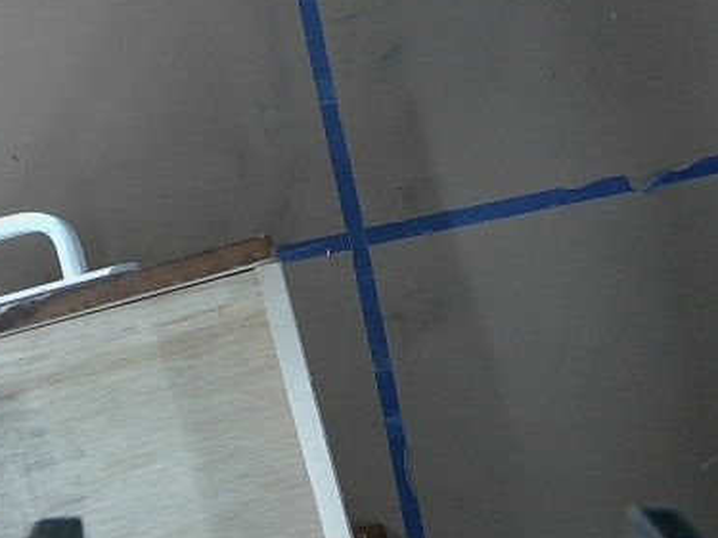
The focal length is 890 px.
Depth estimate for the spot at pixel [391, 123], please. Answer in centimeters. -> 48 centimeters
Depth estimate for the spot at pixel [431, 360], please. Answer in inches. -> 20 inches
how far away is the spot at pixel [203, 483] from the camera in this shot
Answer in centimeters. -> 38 centimeters
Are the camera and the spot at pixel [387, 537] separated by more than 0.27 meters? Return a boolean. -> true
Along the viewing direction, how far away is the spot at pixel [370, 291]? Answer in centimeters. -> 49 centimeters
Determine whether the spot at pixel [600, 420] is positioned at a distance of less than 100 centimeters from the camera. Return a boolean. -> true
